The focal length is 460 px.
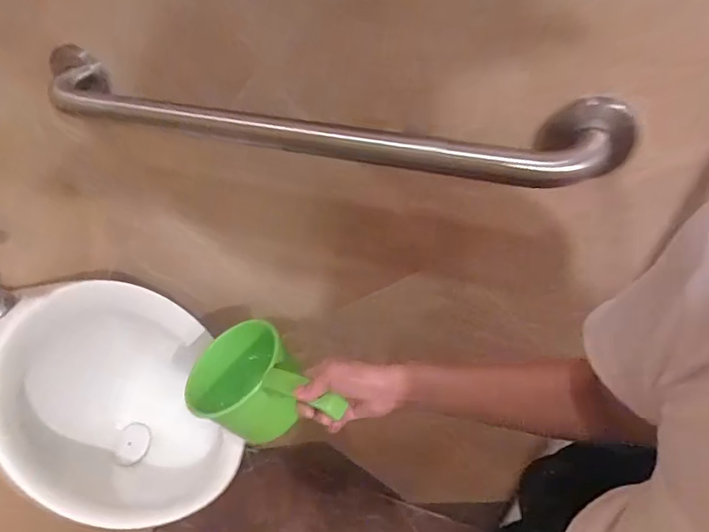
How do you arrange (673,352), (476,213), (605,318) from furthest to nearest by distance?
1. (476,213)
2. (605,318)
3. (673,352)

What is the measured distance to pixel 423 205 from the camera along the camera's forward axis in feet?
1.72

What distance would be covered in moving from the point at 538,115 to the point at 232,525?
3.745ft

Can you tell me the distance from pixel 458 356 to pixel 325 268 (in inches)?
9.13

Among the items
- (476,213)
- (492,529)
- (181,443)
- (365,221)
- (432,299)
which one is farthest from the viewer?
(492,529)

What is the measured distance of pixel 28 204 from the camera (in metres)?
0.69

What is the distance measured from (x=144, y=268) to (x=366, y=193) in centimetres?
47.7

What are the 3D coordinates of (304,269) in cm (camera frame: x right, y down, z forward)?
(-7.5, 0.5, 68.5)

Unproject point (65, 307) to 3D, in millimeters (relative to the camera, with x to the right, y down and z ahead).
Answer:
(-409, 59, 630)

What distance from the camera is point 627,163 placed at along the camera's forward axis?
0.43m

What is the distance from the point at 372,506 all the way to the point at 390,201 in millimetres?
942

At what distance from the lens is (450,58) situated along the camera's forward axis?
0.41 m

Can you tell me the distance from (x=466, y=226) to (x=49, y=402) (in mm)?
671

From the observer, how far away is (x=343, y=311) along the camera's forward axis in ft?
2.32

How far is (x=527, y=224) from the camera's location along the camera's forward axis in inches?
20.05

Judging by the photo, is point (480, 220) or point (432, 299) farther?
point (432, 299)

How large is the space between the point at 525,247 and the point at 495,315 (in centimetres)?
11.9

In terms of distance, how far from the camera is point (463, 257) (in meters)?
0.57

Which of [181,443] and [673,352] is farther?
[181,443]

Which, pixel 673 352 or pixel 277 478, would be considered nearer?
pixel 673 352

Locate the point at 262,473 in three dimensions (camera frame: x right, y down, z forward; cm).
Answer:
(-24.4, 54.8, 120.7)

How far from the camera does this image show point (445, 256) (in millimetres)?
584

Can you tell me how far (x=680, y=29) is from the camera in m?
0.35
